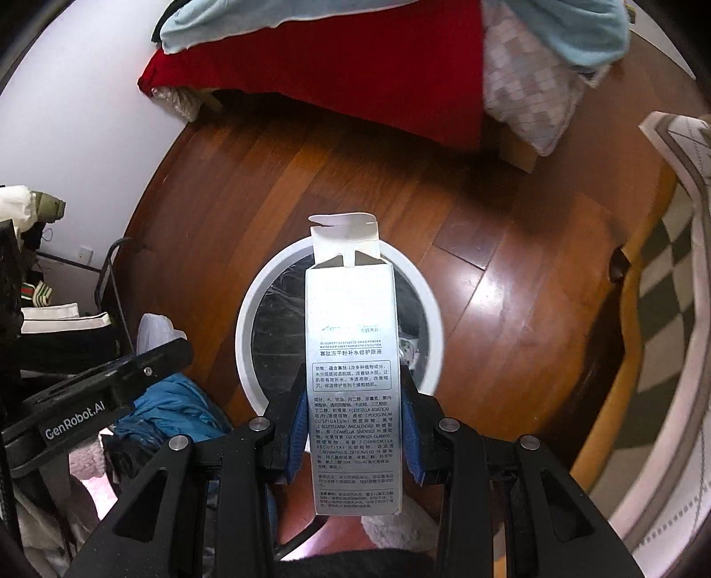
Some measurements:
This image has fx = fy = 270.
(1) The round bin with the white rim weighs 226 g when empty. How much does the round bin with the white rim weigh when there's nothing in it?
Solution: It weighs 226 g when empty.
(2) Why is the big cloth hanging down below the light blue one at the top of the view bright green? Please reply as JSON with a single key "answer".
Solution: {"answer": "That cloth isn't green; it is red."}
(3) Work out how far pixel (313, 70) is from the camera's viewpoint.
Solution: about 16.7 inches
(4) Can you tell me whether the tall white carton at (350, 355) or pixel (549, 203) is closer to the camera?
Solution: the tall white carton at (350, 355)
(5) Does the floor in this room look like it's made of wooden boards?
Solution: Yes, the floor looks like reddish-brown wooden boards.
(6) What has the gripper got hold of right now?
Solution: a tall white box with printed text
